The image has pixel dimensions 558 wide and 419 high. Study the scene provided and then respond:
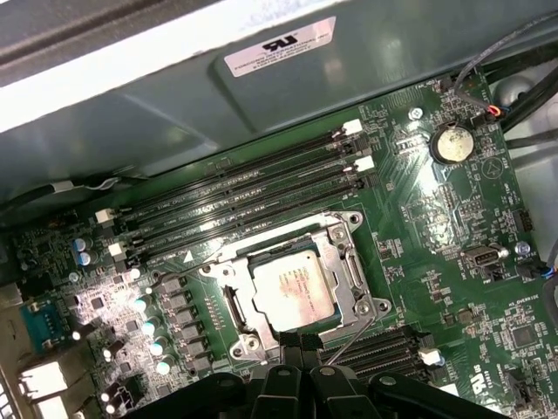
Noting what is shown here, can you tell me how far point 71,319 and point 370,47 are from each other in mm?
229

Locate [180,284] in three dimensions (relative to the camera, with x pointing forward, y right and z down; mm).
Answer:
(206, -59, 42)

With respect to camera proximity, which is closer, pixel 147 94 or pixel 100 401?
pixel 147 94

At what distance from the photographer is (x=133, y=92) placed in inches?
3.57

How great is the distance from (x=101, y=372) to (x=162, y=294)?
0.221 ft

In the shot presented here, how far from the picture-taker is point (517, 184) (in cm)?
19.8

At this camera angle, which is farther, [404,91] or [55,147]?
[404,91]

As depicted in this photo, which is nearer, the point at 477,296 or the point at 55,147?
the point at 55,147

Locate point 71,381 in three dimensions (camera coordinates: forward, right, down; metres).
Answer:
(0.195, -0.119, 0.096)

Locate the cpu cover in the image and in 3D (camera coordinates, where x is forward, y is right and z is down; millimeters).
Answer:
(336, 253), at (199, 33, 23)

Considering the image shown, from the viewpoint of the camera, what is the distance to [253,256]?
8.11 inches

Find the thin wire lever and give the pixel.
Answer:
(352, 339)

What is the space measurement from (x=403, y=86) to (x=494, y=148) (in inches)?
2.52

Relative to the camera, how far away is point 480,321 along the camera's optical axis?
0.670 feet

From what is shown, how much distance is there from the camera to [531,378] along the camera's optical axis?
0.206 m

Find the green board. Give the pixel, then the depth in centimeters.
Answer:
(453, 236), 20.2 centimeters

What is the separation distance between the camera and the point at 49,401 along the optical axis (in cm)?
19.2

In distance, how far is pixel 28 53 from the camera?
57 millimetres

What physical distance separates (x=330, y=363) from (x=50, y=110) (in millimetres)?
194

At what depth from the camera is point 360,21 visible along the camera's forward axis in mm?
92
